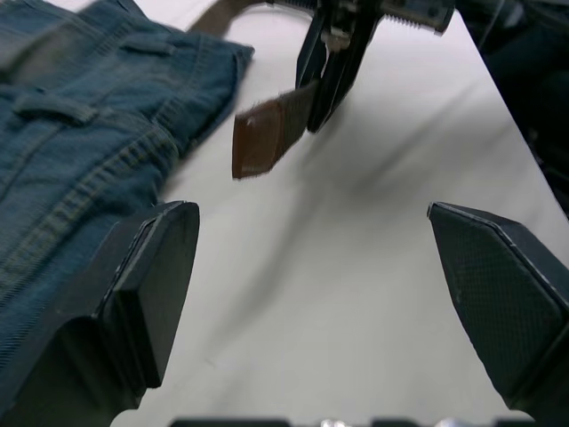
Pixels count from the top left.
**Question:** Find the depth of the point at (154, 245). Round it.
**Answer:** The depth is 7 cm.

**Question:** Which is closer to where the photo was taken from, the point at (167, 243) or the point at (77, 186)?
**Answer:** The point at (167, 243) is closer.

**Question:** Report the depth value at the point at (44, 36). Round it.
**Answer:** The camera is 34 cm from the point at (44, 36).

**Question:** What is the depth value of the point at (519, 387)? Round it.
**Answer:** Roughly 6 cm.

**Question:** What's the camera depth reading for the point at (131, 259)? Round it.
**Answer:** Looks like 6 cm.

